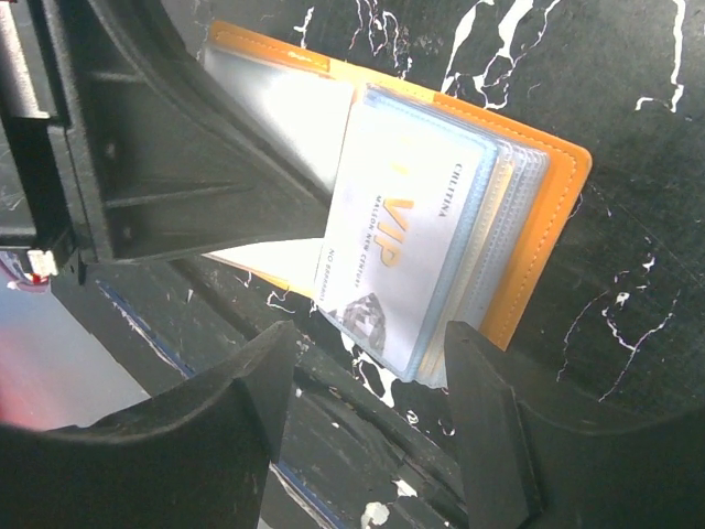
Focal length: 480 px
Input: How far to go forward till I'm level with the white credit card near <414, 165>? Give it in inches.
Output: 1.6
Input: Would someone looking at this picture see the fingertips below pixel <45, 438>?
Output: no
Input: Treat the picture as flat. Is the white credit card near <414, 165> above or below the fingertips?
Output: above
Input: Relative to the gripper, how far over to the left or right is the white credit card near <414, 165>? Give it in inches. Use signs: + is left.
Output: -0.6
